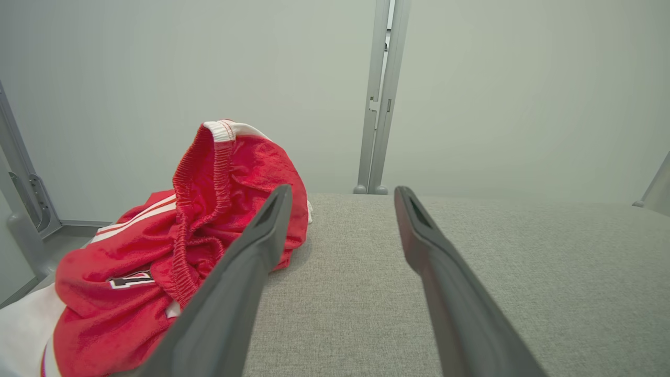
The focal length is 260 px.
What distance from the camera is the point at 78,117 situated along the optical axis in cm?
67.2

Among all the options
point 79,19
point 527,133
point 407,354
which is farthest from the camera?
point 527,133

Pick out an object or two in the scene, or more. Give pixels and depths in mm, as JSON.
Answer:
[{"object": "garment", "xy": [156, 246], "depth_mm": 223}]

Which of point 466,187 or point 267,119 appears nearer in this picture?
point 267,119

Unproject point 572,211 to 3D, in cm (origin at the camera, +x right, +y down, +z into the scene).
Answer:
(45.4, 5.9, 47.0)

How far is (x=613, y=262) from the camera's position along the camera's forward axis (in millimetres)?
327

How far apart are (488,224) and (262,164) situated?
35.4 cm

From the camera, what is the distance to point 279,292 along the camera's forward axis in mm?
258

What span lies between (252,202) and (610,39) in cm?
99.4

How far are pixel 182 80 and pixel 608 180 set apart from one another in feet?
4.413

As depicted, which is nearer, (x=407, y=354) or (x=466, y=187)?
(x=407, y=354)

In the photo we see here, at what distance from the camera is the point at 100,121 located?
67.9 centimetres

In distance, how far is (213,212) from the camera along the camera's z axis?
0.237 metres

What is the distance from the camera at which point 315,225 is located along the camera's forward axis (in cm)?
36.5

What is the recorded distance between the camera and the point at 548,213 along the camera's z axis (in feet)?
1.484

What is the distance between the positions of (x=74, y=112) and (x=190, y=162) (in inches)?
29.30

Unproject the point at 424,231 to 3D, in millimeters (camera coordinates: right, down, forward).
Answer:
(29, 16, 81)

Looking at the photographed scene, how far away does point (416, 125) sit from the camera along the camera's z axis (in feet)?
2.364
